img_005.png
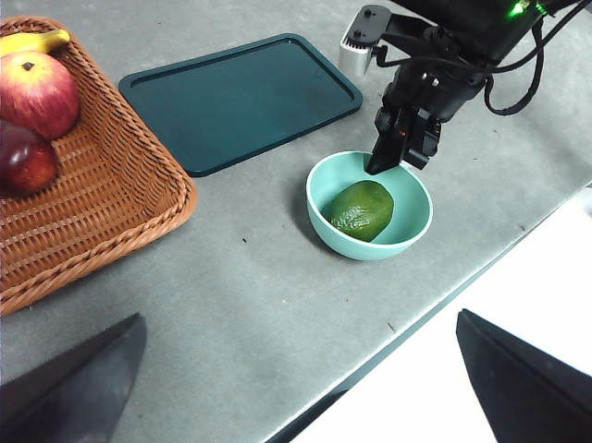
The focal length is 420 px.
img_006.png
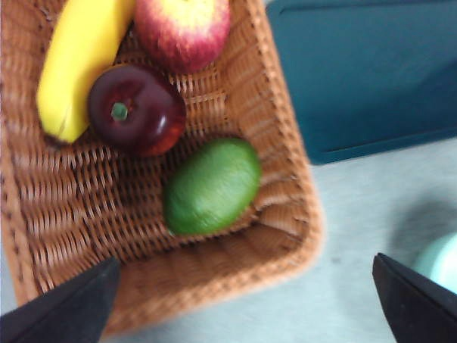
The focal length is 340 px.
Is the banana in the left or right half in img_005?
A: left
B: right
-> A
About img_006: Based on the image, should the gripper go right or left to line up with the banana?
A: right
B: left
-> B
